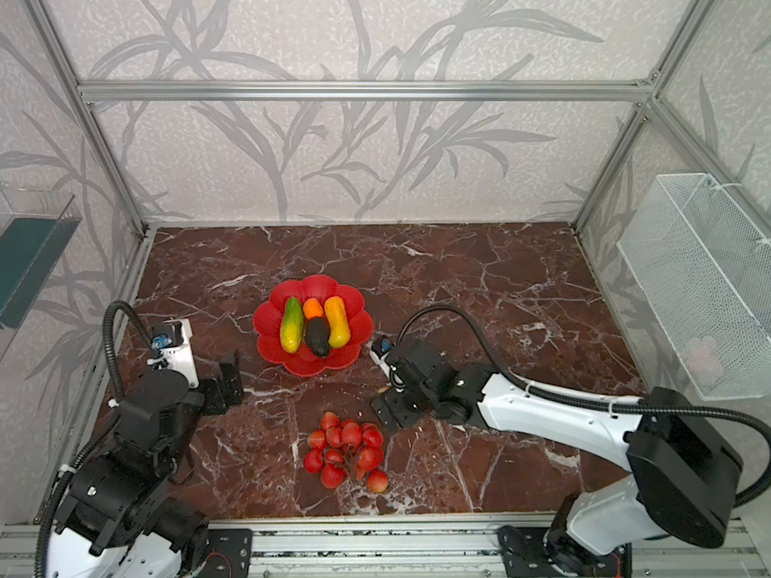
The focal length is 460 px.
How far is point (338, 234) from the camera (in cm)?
122.4
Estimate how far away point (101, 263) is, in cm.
110.9
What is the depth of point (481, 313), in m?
1.07
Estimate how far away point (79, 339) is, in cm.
101.1
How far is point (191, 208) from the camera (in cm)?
124.3
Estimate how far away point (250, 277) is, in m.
1.13
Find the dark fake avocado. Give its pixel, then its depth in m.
(318, 332), 0.978 m
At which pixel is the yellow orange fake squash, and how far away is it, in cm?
(340, 334), 98.0 cm
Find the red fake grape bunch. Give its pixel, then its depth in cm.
(341, 449), 84.0 cm
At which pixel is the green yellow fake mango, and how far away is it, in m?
(291, 321), 1.005 m
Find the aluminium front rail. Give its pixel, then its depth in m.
(284, 550), 0.770 m
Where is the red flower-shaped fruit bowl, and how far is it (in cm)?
(267, 321), 101.4 cm
